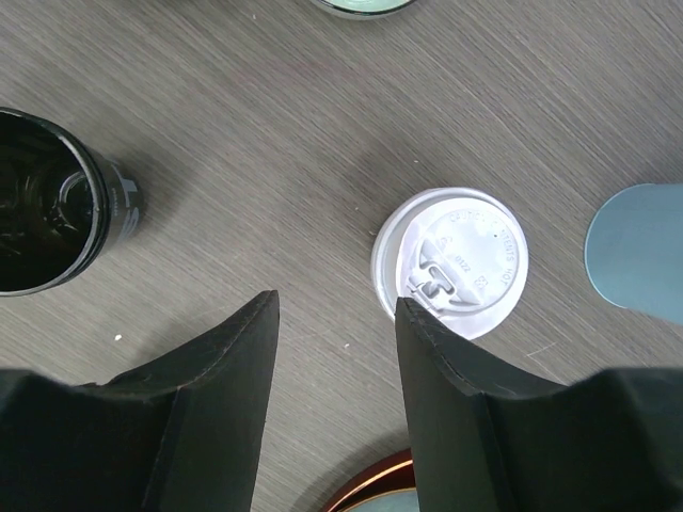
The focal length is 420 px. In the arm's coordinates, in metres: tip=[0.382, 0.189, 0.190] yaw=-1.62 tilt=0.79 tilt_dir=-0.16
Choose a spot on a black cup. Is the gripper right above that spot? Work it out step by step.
Black cup: at (69, 203)
Where the gripper would land: (312, 259)
Gap right in the image ~ -0.159 m
Gap up in the image ~ 0.039 m
Image right, in the arm's axes = (cos(yaw), sin(yaw)) = (cos(-1.62), sin(-1.62)) = (-0.049, -0.999)
Image up, in the arm's axes = (-sin(yaw), cos(yaw)) = (0.999, -0.049)
Move = gap right * image right + gap up * image up = -0.159 * (-0.049, -0.999) + 0.039 * (0.999, -0.049) = (0.047, 0.157) m
New position = tip + move = (0.382, 0.189) + (0.047, 0.157) = (0.429, 0.346) m
Length of the move = sqrt(0.047**2 + 0.157**2) = 0.164 m
Lined up (within 0.02 m)? 0.164 >= 0.02, so no
